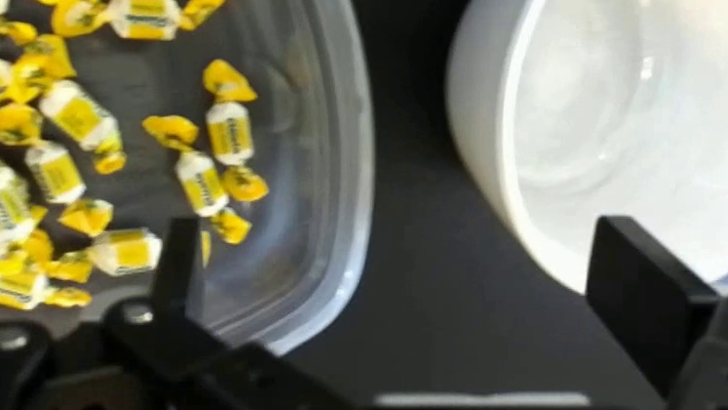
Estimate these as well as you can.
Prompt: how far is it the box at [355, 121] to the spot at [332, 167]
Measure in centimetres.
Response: 2.0 cm

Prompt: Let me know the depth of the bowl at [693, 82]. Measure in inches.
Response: 13.4 in

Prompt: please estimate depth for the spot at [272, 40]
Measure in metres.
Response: 0.264 m

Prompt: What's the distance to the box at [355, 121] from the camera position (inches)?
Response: 10.4 in

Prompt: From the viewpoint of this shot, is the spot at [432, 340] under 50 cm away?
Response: yep

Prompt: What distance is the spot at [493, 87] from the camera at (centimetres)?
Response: 24.6 cm

